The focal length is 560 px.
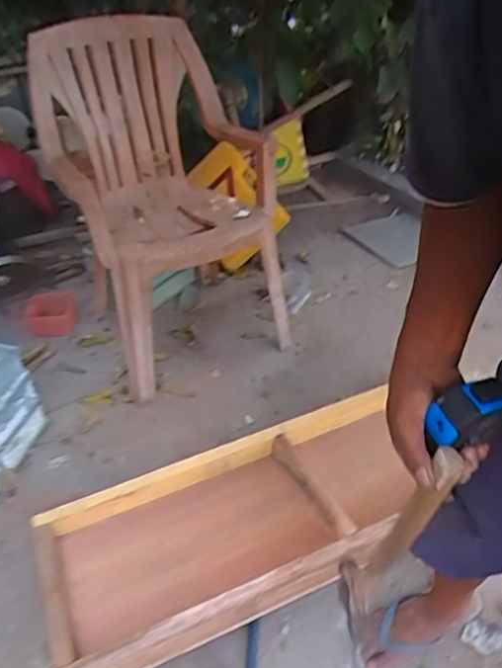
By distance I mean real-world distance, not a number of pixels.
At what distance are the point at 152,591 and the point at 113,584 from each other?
8.3 centimetres

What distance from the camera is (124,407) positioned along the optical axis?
60.52 inches

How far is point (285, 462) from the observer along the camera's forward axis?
1324mm

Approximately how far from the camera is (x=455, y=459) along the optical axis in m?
0.512

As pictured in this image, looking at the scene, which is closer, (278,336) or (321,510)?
(321,510)

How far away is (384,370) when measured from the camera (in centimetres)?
159.7

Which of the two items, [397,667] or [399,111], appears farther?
[399,111]

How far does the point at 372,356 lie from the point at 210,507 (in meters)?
0.678

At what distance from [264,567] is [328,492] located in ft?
0.736

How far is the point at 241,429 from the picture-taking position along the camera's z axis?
58.41 inches

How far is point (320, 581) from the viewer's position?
1.085m

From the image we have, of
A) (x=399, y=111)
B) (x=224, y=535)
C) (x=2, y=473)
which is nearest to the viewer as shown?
(x=224, y=535)

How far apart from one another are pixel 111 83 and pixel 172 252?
0.489 meters

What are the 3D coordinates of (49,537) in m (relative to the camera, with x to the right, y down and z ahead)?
(-0.437, 0.441, 1.195)

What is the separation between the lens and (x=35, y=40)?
4.065ft

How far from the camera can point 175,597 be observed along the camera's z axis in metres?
1.087

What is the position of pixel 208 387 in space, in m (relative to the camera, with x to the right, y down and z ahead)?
(-0.124, 0.156, 1.606)

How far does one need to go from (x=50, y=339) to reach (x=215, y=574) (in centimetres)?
96.3

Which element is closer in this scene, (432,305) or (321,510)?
(432,305)

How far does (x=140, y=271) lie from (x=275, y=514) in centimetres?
65.4

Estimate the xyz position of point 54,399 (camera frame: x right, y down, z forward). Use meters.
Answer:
(-0.545, 0.183, 1.540)

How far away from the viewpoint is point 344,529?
1.129 m

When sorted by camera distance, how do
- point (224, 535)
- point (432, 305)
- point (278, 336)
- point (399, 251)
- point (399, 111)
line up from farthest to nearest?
1. point (399, 111)
2. point (399, 251)
3. point (278, 336)
4. point (224, 535)
5. point (432, 305)
